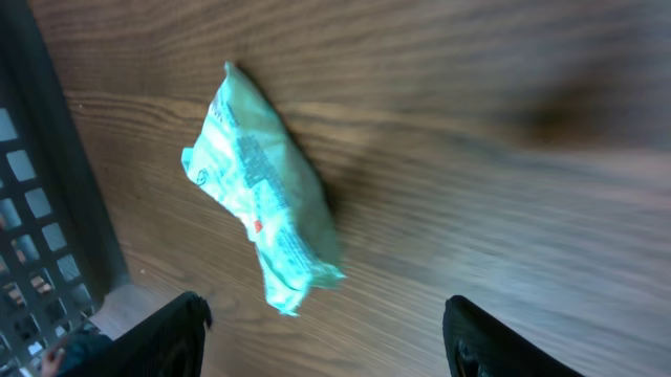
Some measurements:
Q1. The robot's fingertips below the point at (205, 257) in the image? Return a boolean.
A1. true

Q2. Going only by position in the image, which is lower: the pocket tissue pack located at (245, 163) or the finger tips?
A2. the finger tips

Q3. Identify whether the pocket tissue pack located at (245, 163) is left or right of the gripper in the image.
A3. left

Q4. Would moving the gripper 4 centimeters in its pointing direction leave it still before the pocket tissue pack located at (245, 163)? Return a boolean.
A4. true

